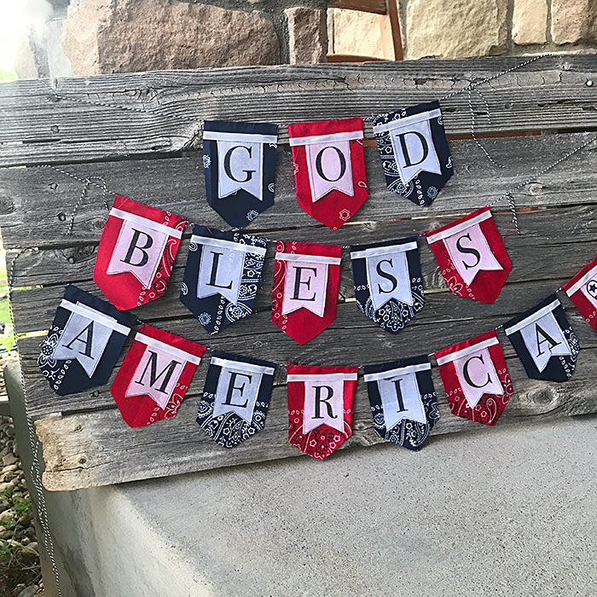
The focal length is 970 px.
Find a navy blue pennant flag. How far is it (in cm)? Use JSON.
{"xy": [83, 342], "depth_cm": 143.2}
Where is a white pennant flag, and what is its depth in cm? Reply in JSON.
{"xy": [139, 246], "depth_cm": 142.7}
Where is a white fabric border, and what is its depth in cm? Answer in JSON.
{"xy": [228, 245], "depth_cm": 145.5}
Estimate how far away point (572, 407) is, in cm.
163.1
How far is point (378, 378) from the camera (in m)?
1.54
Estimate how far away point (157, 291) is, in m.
1.44
